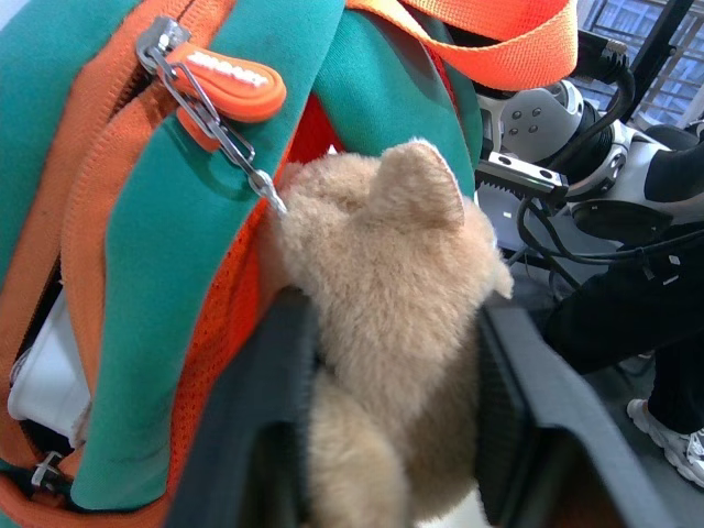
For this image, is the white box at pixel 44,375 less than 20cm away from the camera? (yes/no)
yes
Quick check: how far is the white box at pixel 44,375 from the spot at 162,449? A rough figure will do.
~3cm
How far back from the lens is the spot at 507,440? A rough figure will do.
~6cm
